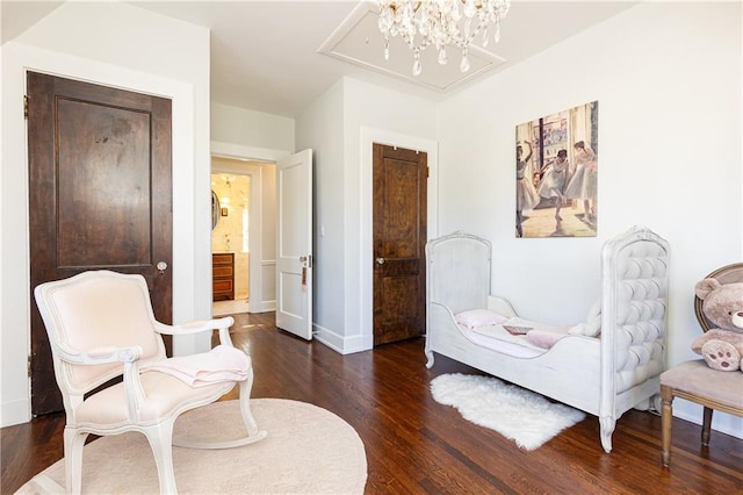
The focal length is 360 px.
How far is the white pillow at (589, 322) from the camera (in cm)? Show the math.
Edges: (601, 302), (570, 334)
True span ≈ 25.3 cm
Apparent span = √((601 − 570)² + (334 − 302)²) = 45 px
Distance = focal length × true span / apparent span = 360 × 25.3 / 45 = 202.4 cm
